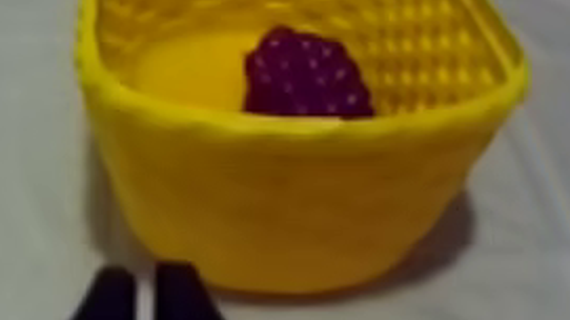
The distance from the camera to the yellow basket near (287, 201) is 259 mm.
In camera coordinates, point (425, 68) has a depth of 347 mm.
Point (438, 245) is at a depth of 349 mm.
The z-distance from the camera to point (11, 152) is 353 mm.
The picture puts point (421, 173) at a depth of 265 mm.
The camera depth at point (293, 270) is 294 mm.
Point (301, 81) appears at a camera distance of 353 mm.
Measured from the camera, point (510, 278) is 339 mm away.
